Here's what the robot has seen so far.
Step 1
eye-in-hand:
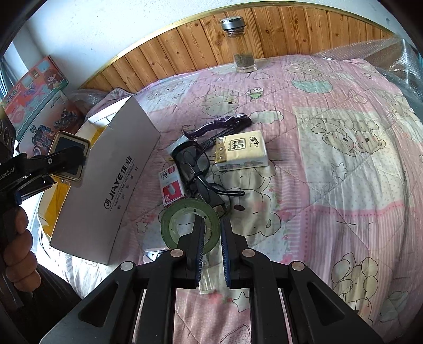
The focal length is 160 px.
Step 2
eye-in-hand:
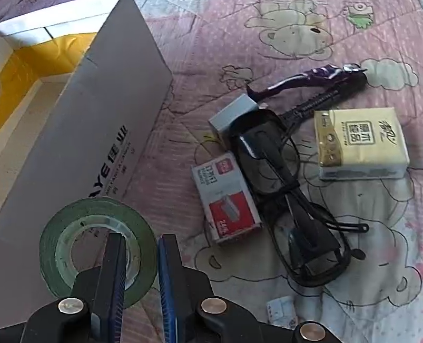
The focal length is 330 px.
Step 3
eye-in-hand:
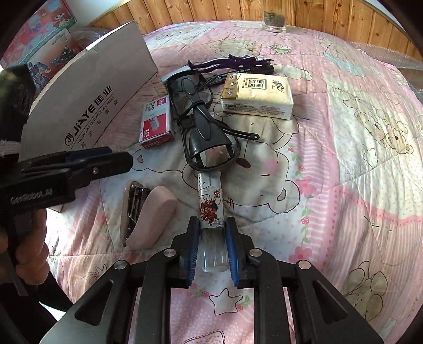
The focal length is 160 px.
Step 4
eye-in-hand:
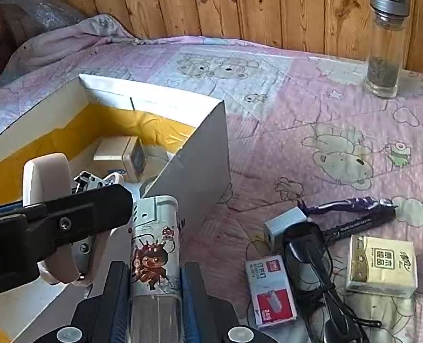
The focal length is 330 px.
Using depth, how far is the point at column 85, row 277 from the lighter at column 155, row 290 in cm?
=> 5.8 centimeters
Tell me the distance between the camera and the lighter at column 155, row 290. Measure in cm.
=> 10.6 centimeters
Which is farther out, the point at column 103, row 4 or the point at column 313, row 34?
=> the point at column 103, row 4
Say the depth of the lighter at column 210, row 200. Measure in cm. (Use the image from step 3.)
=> 12.9 centimeters
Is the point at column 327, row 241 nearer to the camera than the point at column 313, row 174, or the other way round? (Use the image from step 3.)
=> the point at column 327, row 241
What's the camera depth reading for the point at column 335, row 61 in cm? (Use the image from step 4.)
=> 60.7 centimeters
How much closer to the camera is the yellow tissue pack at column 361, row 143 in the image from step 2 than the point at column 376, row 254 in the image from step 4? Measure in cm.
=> 6.2 centimeters
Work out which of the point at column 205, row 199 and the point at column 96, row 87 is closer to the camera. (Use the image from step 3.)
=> the point at column 205, row 199
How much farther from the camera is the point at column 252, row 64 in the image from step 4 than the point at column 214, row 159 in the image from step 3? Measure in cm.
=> 48.1 centimeters
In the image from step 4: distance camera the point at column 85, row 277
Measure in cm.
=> 14.5 centimeters
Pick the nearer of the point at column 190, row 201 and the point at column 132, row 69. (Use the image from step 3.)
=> the point at column 190, row 201
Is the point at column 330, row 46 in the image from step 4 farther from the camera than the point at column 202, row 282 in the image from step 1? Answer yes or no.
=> yes
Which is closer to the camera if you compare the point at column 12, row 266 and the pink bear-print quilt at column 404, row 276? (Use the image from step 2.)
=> the point at column 12, row 266
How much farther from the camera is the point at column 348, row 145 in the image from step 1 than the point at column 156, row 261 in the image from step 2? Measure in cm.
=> 6.6 centimeters
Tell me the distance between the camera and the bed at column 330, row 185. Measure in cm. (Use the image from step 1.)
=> 17.4 centimeters
